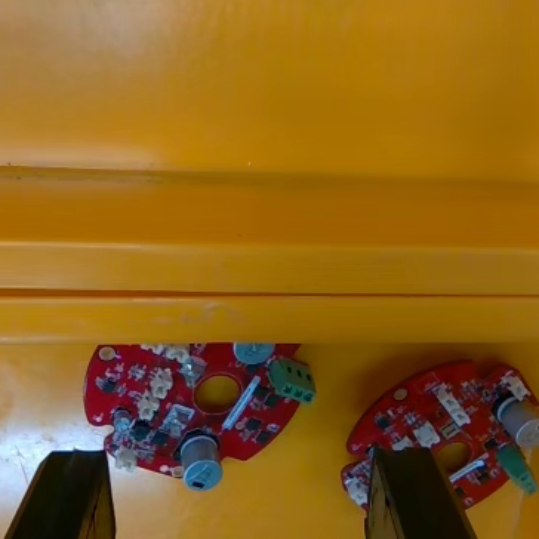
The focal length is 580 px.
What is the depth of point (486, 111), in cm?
22.6
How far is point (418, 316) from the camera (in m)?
0.174
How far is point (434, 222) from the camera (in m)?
0.189
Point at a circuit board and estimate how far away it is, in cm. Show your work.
Pixel: (148, 403)
Endpoints: (85, 410), (296, 410)
Size in the image = 296 - 85 = 211 px
Physical size ≈ 8.9 cm
Distance = focal length × physical size / size in the image = 580 × 8.9 / 211 = 24.5 cm
